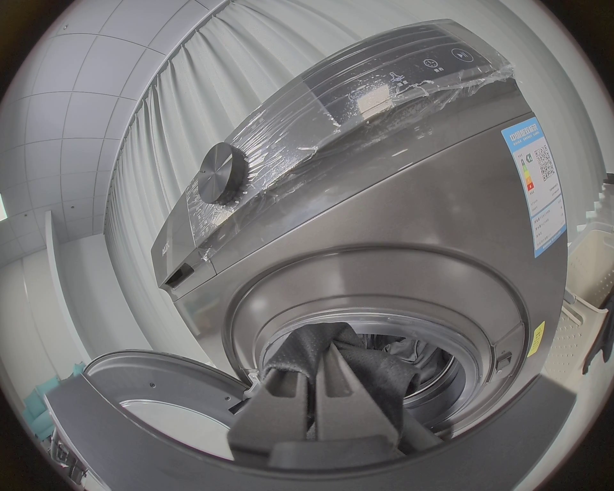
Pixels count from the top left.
depth from camera for the point at [305, 126]
(Unit: centimetres) A rough figure will do.
11 cm
How much farther into the scene does the washer located at [408, 255] lie than the point at [374, 105]? (Unit: centimetres) A rough figure will do.
3 cm
So how far away from us is the point at [219, 388] in this picture? (Unit: centimetres) A rough figure will do.
20 cm
Any idea how far the washer located at [408, 255] is from the point at [219, 388]? (Unit: centimetres) A rough figure will do.
33 cm
